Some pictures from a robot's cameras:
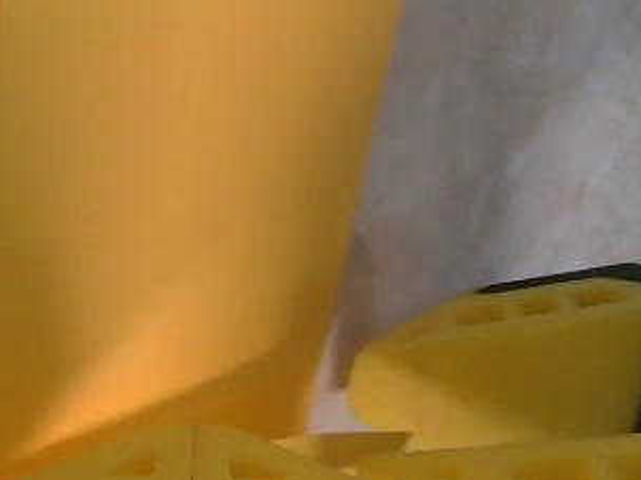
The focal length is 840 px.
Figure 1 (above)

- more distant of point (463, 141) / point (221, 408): Point (463, 141)
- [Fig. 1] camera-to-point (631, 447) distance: 0.114 m
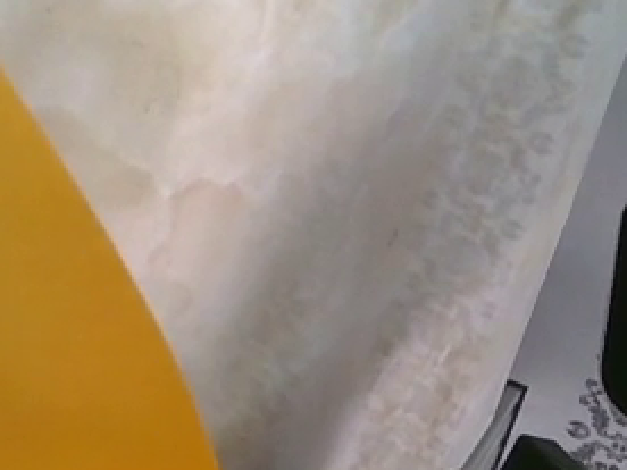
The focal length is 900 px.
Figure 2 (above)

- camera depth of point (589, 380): 0.610 m
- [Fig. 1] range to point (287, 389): 0.150 m
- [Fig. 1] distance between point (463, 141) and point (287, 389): 0.088 m
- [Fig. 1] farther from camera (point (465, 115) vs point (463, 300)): Point (465, 115)
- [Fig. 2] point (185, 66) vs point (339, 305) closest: Point (185, 66)
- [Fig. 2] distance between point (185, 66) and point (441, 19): 0.090 m
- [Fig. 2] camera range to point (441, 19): 0.182 m
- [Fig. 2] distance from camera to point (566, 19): 0.292 m
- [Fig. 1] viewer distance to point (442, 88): 0.196 m
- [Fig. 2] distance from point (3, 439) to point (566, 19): 0.250 m
